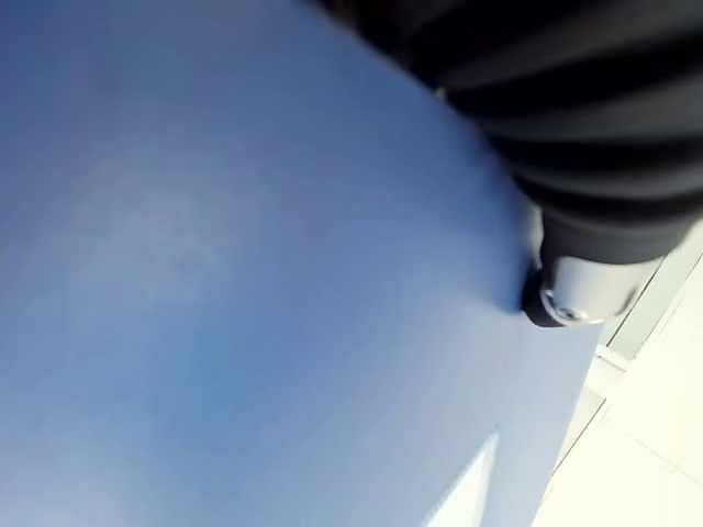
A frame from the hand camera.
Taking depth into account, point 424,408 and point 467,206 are 2.1 inches apart.
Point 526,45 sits 1.8 inches from the camera.
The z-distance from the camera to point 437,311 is 3.2 inches.
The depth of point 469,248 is 3.2 inches.
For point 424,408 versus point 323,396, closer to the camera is point 323,396.
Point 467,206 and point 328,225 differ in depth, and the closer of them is point 328,225.
